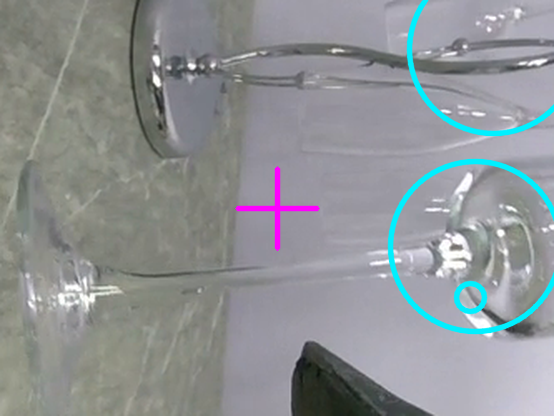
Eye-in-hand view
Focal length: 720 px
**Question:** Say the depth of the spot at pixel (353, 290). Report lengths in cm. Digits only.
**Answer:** 83

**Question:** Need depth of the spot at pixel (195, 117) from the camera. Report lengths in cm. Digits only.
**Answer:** 61

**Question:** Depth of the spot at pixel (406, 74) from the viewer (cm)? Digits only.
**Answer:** 55

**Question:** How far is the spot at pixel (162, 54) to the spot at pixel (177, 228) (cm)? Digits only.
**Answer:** 16

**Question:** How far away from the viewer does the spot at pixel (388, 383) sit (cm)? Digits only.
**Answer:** 80

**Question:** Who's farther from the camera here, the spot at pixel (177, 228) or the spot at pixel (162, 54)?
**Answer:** spot at pixel (177, 228)

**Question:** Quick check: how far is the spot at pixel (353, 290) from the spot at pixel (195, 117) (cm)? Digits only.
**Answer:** 31

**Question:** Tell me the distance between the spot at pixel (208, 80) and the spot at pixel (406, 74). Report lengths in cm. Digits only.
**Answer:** 16

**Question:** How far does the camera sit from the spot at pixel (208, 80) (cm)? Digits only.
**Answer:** 62

